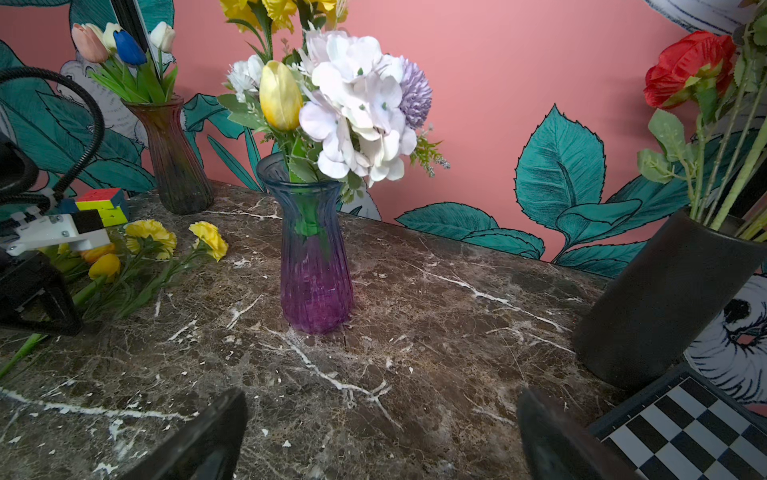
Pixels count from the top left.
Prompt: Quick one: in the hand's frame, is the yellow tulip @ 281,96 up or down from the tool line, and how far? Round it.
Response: up 4 in

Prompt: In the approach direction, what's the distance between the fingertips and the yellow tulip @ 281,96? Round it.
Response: 6 in

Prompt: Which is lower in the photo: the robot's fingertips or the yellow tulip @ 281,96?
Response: the robot's fingertips

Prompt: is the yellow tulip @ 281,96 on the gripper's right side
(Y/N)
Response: N

